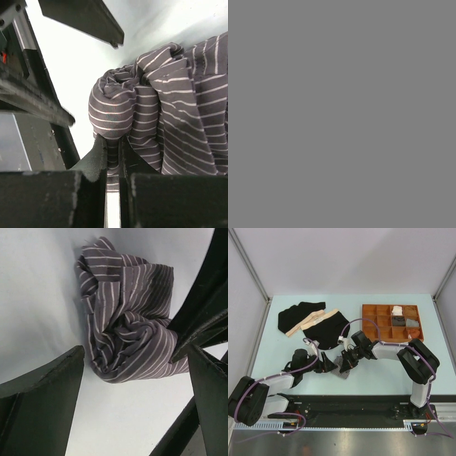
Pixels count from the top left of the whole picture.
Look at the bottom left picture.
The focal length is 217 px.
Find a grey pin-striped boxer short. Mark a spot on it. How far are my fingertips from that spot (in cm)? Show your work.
Where the fingertips would meet: pixel (134, 348), depth ≈ 14.9 cm
Grey pin-striped boxer short: pixel (125, 323), depth ≈ 17.2 cm
Forward = object depth - fingertip depth = 17.2 - 14.9 = 2.3 cm
Right of the fingertips ≈ -0.7 cm
Down from the fingertips ≈ -1.7 cm
Straight-line distance = sqrt(forward^2 + right^2 + down^2) = sqrt(2.3^2 + (-0.7)^2 + (-1.7)^2) = 2.9 cm
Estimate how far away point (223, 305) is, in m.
0.152
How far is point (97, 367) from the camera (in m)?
0.173
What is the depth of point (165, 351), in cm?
16.2
